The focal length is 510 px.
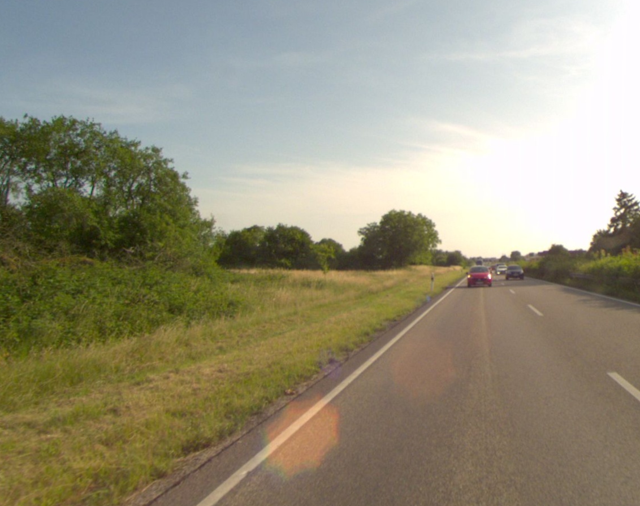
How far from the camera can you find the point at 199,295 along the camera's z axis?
18073 millimetres

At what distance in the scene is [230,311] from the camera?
17706mm

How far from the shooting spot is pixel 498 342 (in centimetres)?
998

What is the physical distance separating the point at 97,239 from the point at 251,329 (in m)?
17.4

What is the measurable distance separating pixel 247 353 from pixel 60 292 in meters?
4.42

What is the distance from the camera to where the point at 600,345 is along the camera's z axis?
881 cm

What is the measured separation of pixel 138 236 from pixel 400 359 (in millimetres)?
22099

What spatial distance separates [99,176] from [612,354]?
26876 mm

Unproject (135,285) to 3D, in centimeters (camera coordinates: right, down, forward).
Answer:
(-471, 96, 1648)

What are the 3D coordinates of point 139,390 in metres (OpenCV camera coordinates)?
(-2.51, 2.09, 8.87)

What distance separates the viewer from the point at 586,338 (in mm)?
9676

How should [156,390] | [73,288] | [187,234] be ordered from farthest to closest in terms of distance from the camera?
[187,234] > [73,288] > [156,390]

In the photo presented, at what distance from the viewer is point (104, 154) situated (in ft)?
98.4

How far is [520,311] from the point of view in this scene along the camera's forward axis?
53.0 ft

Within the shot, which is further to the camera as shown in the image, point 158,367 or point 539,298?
point 539,298

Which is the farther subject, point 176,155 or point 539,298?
point 176,155

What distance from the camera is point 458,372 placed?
7.61 meters

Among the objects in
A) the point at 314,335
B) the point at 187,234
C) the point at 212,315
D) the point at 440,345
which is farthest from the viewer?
the point at 187,234

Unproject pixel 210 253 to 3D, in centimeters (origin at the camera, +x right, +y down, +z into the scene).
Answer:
(-577, 6, 3391)

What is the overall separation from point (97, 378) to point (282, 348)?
124 inches

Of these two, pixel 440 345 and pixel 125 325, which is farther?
pixel 125 325

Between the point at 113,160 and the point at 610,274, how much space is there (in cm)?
2582

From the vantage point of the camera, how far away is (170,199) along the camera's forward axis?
32417 mm
